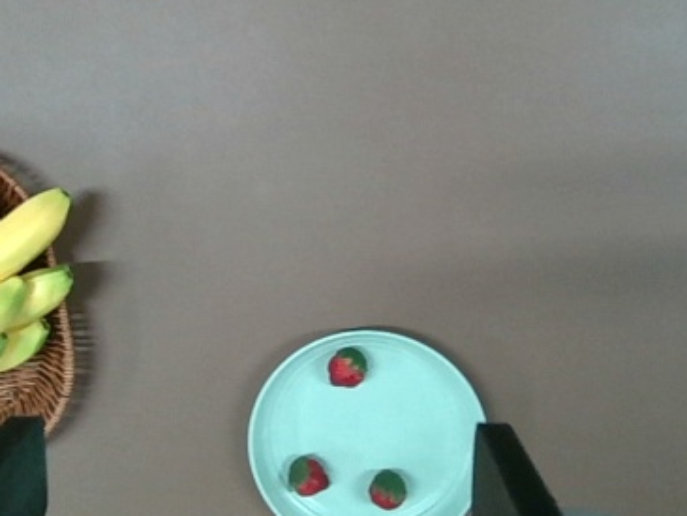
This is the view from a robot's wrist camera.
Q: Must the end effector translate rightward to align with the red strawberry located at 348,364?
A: Yep.
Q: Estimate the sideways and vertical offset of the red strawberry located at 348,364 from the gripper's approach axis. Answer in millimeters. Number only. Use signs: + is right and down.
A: [44, 119]
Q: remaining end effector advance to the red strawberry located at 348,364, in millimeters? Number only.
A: 425
